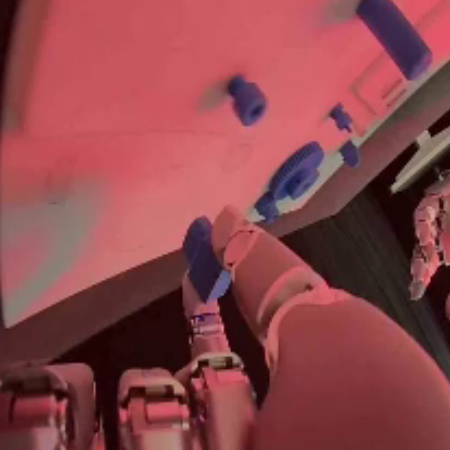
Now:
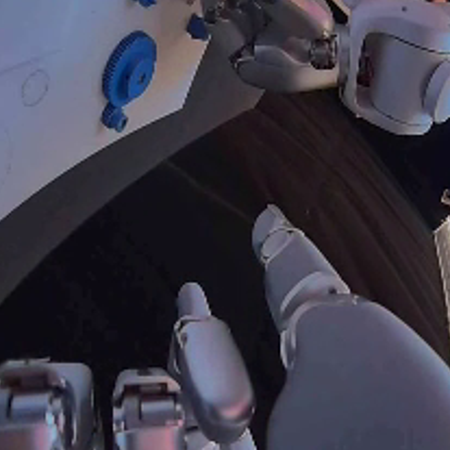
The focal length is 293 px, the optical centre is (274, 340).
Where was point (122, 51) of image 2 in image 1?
[304, 155]
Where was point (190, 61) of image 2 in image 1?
[325, 174]
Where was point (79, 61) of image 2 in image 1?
[273, 151]
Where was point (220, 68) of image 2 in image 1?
[334, 181]
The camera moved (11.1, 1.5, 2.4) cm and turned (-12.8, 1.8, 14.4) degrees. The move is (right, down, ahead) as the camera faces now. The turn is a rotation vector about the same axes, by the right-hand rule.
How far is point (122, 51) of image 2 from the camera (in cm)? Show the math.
In image 1: (304, 155)
Lens distortion: too large to triangulate
Depth by eye ≈ 18.6 cm
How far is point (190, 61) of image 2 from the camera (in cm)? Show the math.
In image 1: (325, 174)
Lens distortion: too large to triangulate
Depth by eye ≈ 30.6 cm
